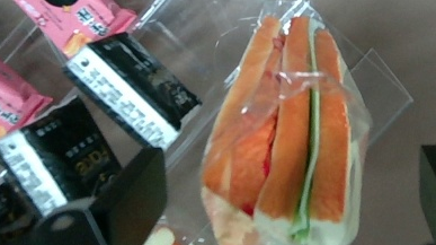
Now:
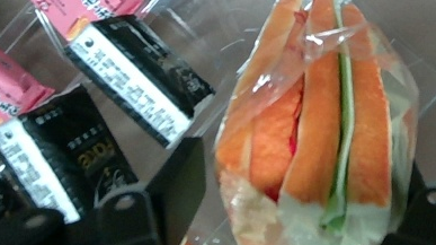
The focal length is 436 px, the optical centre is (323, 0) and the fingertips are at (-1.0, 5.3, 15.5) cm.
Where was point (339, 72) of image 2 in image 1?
[309, 101]
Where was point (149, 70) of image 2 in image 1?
[140, 87]
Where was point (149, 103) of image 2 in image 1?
[140, 116]
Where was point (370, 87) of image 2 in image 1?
[335, 114]
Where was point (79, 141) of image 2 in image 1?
[76, 150]
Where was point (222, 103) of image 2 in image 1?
[208, 113]
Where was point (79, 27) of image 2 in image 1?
[75, 42]
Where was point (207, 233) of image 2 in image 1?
[193, 233]
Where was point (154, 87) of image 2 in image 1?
[145, 102]
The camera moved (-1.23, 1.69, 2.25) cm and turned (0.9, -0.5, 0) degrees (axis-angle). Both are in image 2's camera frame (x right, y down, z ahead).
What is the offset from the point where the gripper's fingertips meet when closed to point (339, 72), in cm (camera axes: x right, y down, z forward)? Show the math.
In image 1: (309, 101)
Lens distortion: small
With the camera's turn undone = (309, 101) rotated by (-0.9, 0.5, 0) degrees = (313, 108)
Disparity in y = 108 - 72 = 36 px
Pixels from centre = 108 - 0 = 108 px
Depth = (focal length * move down - pixels from centre * move ahead) / disparity = (436 * 1.69 - 108 * 2.25) / 36 = (736.84 - 243) / 36 = 493.84 / 36 = 13.7 cm
Right of the camera = (x - centre x) * depth / focal length = (339 - 323) * 13.7 / 436 = 0.5 cm
Down from the camera = (y - centre y) * depth / focal length = (72 - 0) * 13.7 / 436 = 2.3 cm
Offset = (right, down, depth) - fingertips = (0.5, 2.3, 13.7) - (-1.0, 5.3, 15.5) = (1.5, -3.0, -1.8) cm
Between the fingers? no
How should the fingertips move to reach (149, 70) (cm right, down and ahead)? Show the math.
In image 1: (140, 87)
Lens distortion: small
With the camera's turn undone = (140, 87) rotated by (-0.9, 0.5, 0) degrees = (144, 94)
Disparity in y = 94 - 70 = 24 px
Pixels from centre = 94 - 0 = 94 px
Depth = (focal length * move down - pixels from centre * move ahead) / disparity = (436 * 1.69 - 94 * 2.25) / 24 = (736.84 - 211.5) / 24 = 525.34 / 24 = 21.9 cm
Right of the camera = (x - centre x) * depth / focal length = (149 - 323) * 21.9 / 436 = -8.7 cm
Down from the camera = (y - centre y) * depth / focal length = (70 - 0) * 21.9 / 436 = 3.5 cm
Offset = (right, down, depth) - fingertips = (-8.7, 3.5, 21.9) - (-1.0, 5.3, 15.5) = (-7.7, -1.8, 6.4) cm
Between the fingers? no
